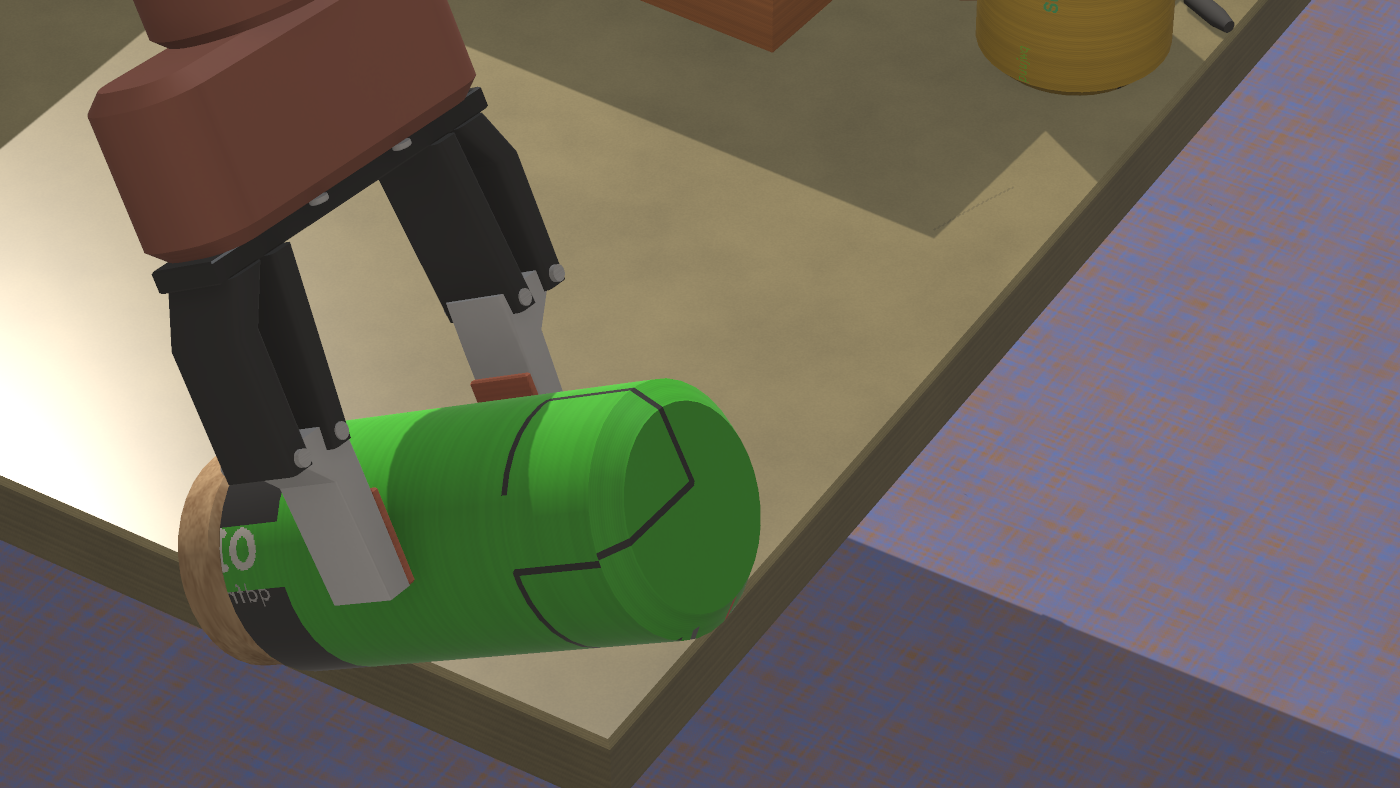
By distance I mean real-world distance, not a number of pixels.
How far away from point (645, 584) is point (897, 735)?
1.308 meters

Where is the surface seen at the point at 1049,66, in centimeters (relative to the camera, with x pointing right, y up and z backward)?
(12.4, 11.7, -151.9)

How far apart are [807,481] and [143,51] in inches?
13.25

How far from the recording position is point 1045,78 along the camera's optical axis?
1.523m

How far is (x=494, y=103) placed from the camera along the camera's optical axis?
1532 millimetres

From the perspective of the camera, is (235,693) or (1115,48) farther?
(235,693)

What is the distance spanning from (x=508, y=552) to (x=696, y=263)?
0.445 metres

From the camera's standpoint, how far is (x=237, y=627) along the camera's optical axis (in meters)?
1.099

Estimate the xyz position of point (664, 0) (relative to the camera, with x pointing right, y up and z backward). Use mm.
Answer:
(-13, 145, -1572)

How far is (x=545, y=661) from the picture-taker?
1.313 meters

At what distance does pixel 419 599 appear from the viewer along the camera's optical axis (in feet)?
3.445

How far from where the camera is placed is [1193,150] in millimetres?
2703

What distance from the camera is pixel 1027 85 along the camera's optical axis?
1.535 m

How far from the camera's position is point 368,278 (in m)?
1.456

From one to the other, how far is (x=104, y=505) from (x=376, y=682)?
0.112 metres

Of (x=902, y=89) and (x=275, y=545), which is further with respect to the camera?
(x=902, y=89)

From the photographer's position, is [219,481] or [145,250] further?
[219,481]
